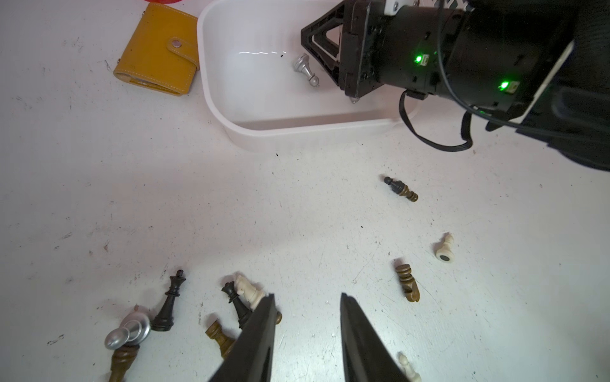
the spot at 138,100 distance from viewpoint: 24.7 cm.
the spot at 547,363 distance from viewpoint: 26.6 cm.
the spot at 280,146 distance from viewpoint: 24.9 cm.
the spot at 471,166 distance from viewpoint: 32.4 cm.
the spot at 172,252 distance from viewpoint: 21.4 cm.
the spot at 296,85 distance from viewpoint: 29.5 cm.
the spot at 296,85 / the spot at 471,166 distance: 28.5 cm.
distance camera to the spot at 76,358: 17.9 cm.
